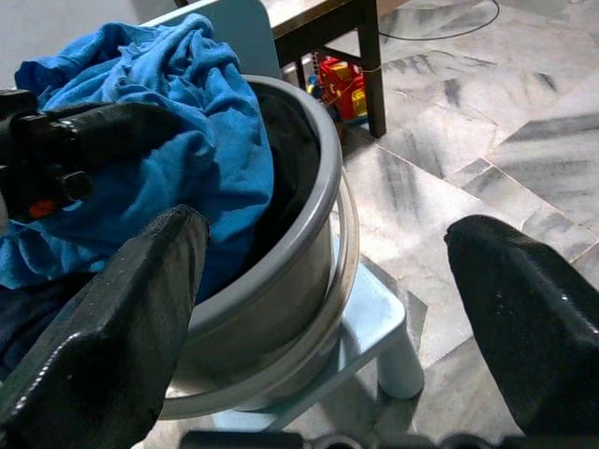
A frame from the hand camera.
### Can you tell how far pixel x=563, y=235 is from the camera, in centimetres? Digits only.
84.2

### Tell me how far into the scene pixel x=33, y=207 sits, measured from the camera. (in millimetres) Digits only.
188

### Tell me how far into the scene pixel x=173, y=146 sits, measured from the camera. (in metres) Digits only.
0.243

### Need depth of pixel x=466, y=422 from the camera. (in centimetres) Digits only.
66.9

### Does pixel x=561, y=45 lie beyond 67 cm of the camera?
yes

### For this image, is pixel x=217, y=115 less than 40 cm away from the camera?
yes

